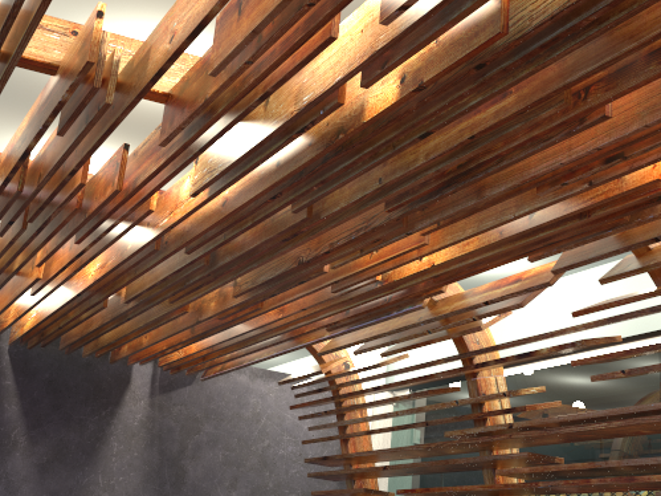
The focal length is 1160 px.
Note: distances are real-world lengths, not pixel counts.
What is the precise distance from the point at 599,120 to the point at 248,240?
2.22 metres

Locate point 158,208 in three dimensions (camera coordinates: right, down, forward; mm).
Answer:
(-793, -180, 5353)

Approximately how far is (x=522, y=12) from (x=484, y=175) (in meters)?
1.10

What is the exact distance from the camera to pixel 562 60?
3.37 m

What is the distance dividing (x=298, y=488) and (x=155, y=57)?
6274mm

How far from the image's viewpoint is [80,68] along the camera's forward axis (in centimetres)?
355

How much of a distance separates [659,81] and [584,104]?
0.24 metres

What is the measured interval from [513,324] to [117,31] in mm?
4261

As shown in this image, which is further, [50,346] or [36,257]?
[50,346]

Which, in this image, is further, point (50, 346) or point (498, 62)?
point (50, 346)

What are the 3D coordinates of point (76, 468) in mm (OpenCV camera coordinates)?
(-1845, 1576, 8643)

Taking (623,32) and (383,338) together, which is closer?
(623,32)

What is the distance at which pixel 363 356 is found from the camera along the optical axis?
384 inches

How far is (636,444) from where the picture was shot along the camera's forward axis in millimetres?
6952

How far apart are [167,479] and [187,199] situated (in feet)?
14.6

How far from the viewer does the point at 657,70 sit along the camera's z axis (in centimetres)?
320

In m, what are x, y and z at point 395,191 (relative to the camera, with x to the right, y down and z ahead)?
(0.24, -0.21, 4.39)

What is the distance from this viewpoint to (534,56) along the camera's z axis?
3247 mm

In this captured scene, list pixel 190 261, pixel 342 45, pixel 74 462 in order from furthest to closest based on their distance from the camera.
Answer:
pixel 74 462 > pixel 190 261 > pixel 342 45

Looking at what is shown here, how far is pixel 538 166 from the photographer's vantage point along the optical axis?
404 cm

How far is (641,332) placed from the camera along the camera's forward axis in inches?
273

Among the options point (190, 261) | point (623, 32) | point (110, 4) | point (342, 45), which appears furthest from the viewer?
point (190, 261)

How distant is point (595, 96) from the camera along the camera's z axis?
3445mm
